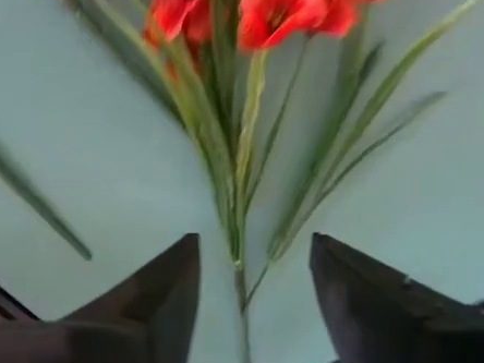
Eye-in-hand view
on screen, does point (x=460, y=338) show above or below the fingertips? below
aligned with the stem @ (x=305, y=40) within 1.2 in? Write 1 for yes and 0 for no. 0
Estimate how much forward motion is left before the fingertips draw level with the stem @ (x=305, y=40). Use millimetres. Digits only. 76
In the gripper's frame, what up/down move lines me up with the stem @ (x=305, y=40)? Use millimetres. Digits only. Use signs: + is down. -63
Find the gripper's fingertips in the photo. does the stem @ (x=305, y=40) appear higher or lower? higher
